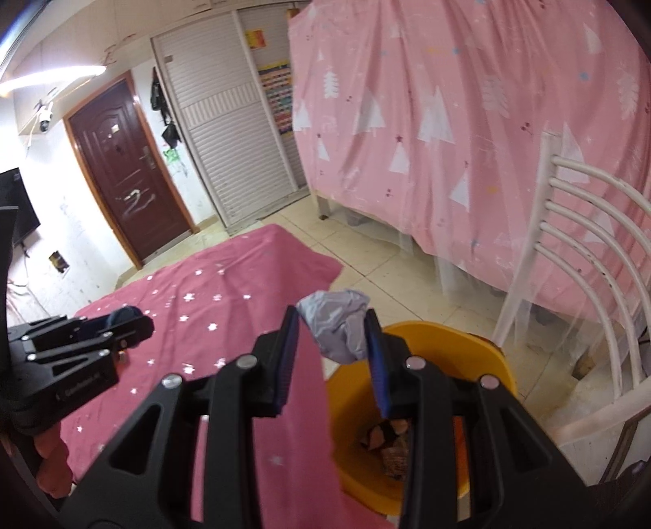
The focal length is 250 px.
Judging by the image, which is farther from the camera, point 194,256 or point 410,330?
point 194,256

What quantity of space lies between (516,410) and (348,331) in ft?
0.247

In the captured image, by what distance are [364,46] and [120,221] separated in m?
2.795

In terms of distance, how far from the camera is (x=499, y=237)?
725 millimetres

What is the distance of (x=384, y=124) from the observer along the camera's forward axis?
3.296 feet

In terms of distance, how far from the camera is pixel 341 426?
0.309 meters

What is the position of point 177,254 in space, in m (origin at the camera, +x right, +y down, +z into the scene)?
(-1.577, -0.022, 2.246)

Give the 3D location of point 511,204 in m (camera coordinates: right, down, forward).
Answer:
(0.603, -0.174, 0.662)

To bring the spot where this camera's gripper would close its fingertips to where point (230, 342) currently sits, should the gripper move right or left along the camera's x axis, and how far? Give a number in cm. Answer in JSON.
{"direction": "left", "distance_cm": 9.5}

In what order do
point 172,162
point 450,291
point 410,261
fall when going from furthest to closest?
point 172,162 → point 410,261 → point 450,291

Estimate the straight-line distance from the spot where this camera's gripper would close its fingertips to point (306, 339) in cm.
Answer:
10.6

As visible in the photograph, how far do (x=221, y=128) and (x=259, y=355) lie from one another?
2166mm

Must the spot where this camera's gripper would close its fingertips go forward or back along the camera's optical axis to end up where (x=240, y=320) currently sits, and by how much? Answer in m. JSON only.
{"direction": "forward", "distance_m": 0.105}

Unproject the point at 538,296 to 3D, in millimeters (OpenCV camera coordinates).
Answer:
(677, 130, 597)

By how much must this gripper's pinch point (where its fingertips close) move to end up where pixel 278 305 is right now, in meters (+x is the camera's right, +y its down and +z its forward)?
(-0.052, 0.012, 0.111)

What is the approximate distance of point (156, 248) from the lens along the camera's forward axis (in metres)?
2.371

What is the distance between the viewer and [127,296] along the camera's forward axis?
1.112ft

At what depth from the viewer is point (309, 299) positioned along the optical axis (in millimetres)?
115

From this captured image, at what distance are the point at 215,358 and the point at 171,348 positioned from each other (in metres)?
0.071

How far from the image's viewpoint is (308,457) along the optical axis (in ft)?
0.402

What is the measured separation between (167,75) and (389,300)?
2.271 metres

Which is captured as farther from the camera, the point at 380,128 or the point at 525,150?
the point at 380,128

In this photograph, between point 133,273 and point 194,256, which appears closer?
point 194,256

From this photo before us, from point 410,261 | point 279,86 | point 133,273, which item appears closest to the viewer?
point 410,261

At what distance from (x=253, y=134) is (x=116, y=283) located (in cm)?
224.3

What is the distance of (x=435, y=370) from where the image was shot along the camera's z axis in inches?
2.83

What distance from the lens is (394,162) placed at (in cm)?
105.2
